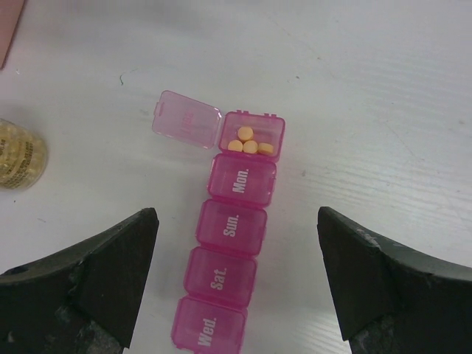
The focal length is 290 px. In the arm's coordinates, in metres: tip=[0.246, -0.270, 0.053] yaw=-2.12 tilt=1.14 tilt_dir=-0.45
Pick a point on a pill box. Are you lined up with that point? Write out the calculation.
Pill box: pixel (230, 228)
Where the gripper would land if lowered straight down: (241, 217)
Gap right in the image ≈ -0.006 m
Gap up in the image ≈ -0.006 m
Image right, in the arm's axes = (cos(yaw), sin(yaw)) = (cos(-2.12), sin(-2.12)) = (-0.522, -0.853)
Image up, in the arm's axes = (-sin(yaw), cos(yaw)) = (0.853, -0.522)
Move = gap right * image right + gap up * image up = -0.006 * (-0.522, -0.853) + (-0.006) * (0.853, -0.522) = (-0.002, 0.008) m
New position = tip + move = (0.246, -0.270) + (-0.002, 0.008) = (0.244, -0.262) m
Length of the move = sqrt((-0.002)^2 + 0.008^2) = 0.008 m
Lined up (within 0.02 m)? 0.008 < 0.02, so yes
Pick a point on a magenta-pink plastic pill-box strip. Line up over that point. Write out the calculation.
Magenta-pink plastic pill-box strip: pixel (220, 274)
Where the gripper would land if lowered straight down: (241, 217)
Gap right in the image ≈ -0.013 m
Gap up in the image ≈ -0.031 m
Image right, in the arm's axes = (cos(yaw), sin(yaw)) = (cos(-2.12), sin(-2.12)) = (-0.522, -0.853)
Image up, in the arm's axes = (-sin(yaw), cos(yaw)) = (0.853, -0.522)
Move = gap right * image right + gap up * image up = -0.013 * (-0.522, -0.853) + (-0.031) * (0.853, -0.522) = (-0.020, 0.027) m
New position = tip + move = (0.246, -0.270) + (-0.020, 0.027) = (0.226, -0.243) m
Length of the move = sqrt((-0.020)^2 + 0.027^2) = 0.034 m
Lined up to begin with (within 0.02 m)? 0.034 >= 0.02, so no
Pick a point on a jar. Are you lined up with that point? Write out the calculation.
Jar: pixel (23, 150)
Where the gripper would land if lowered straight down: (241, 217)
Gap right in the image ≈ -0.155 m
Gap up in the image ≈ 0.050 m
Image right, in the arm's axes = (cos(yaw), sin(yaw)) = (cos(-2.12), sin(-2.12)) = (-0.522, -0.853)
Image up, in the arm's axes = (-sin(yaw), cos(yaw)) = (0.853, -0.522)
Move = gap right * image right + gap up * image up = -0.155 * (-0.522, -0.853) + 0.050 * (0.853, -0.522) = (0.124, 0.106) m
New position = tip + move = (0.246, -0.270) + (0.124, 0.106) = (0.370, -0.164) m
Length of the move = sqrt(0.124^2 + 0.106^2) = 0.163 m
Lined up (within 0.02 m)? 0.163 >= 0.02, so no
